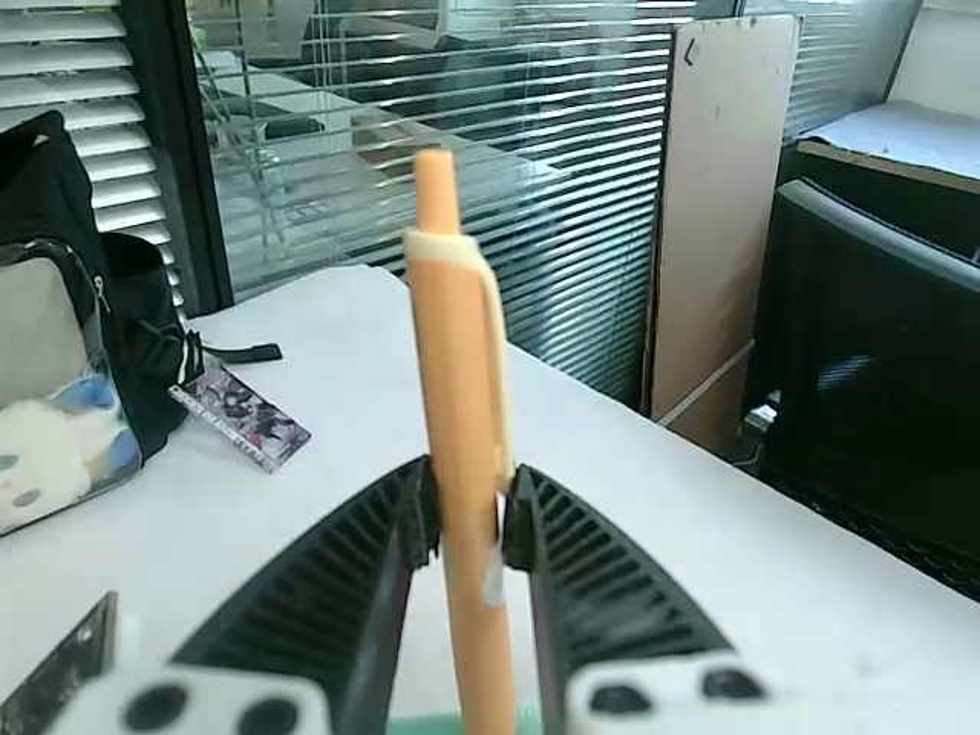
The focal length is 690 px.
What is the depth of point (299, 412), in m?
0.57
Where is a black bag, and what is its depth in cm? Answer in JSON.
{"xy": [75, 293], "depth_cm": 42.3}
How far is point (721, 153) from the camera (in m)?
1.11
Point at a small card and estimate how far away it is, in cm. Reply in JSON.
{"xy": [245, 411], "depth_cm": 53.0}
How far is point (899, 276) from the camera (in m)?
0.46
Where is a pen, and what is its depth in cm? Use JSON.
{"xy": [457, 458], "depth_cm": 12.8}
